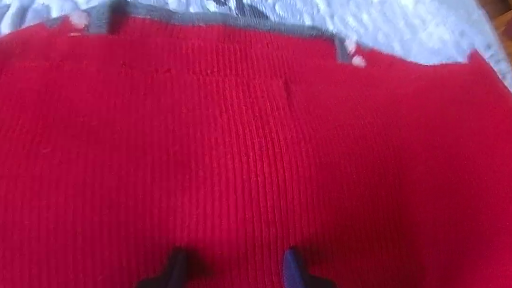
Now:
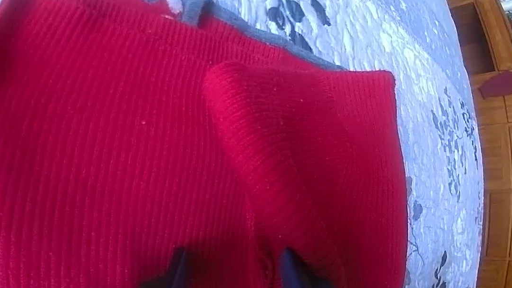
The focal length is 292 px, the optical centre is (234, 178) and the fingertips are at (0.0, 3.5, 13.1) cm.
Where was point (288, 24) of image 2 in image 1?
out of view
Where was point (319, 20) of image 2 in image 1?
out of view
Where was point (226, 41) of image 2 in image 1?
[147, 37]
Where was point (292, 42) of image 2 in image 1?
[238, 15]
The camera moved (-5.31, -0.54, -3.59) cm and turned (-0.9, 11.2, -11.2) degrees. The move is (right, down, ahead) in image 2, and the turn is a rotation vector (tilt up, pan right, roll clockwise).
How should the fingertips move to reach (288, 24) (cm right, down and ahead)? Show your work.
Same point in image 1: out of view, so can't triangulate
Depth ≈ 20.5 cm
Right of the camera ≈ 4.3 cm
Down from the camera ≈ -12.1 cm
Offset = (right, down, depth) - fingertips = (4.3, -12.1, 20.5) - (0.0, 3.5, 13.1) = (4.3, -15.6, 7.4) cm
Between the fingers? no
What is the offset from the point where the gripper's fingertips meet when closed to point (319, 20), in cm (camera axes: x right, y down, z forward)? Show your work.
Same point in image 1: out of view, so can't triangulate
Depth ≈ 22.8 cm
Right of the camera ≈ 7.7 cm
Down from the camera ≈ -14.3 cm
Offset = (right, down, depth) - fingertips = (7.7, -14.3, 22.8) - (0.0, 3.5, 13.1) = (7.7, -17.8, 9.7) cm
Between the fingers? no
